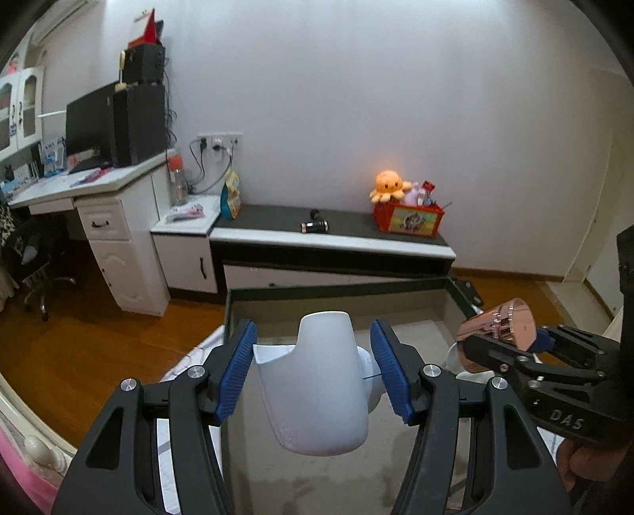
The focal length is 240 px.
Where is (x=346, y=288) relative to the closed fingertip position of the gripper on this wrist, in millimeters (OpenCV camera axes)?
(39, -5, 133)

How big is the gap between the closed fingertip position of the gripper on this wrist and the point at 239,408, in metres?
0.13

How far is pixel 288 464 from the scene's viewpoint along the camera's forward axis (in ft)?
0.49

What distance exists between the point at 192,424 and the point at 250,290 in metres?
0.20

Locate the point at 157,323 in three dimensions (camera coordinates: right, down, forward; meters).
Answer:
(-0.771, 0.318, 1.020)

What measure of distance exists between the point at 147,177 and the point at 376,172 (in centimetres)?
111.2

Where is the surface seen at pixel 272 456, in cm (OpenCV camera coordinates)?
(-3.2, 16.3, 15.3)

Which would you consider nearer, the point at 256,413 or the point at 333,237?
the point at 256,413

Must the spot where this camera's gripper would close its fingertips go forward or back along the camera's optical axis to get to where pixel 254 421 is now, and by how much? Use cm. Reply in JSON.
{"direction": "forward", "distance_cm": 4.7}

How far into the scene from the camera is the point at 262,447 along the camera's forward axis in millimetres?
158

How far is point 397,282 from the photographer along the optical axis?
27.6cm

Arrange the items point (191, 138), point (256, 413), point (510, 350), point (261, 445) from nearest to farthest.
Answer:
1. point (510, 350)
2. point (261, 445)
3. point (256, 413)
4. point (191, 138)

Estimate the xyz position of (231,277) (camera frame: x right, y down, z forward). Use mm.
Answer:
(-371, 80, 1101)

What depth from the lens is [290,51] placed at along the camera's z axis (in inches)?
32.31

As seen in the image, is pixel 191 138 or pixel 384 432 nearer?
pixel 384 432

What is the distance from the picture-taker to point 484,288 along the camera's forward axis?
149.7 centimetres

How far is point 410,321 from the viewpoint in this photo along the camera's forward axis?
0.29 metres

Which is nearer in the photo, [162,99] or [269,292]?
[269,292]

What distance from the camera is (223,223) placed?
1075mm

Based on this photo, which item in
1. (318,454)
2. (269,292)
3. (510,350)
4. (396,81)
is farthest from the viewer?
(396,81)

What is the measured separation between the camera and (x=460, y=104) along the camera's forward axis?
3.066ft

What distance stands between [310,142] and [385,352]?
1.18 metres

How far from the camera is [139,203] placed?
2.655 feet

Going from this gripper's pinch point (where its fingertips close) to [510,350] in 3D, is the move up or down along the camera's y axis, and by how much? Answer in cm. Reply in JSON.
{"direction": "down", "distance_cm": 1.9}

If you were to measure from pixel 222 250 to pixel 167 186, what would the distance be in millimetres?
455

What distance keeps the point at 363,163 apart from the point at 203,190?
0.86m

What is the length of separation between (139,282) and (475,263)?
2139 millimetres
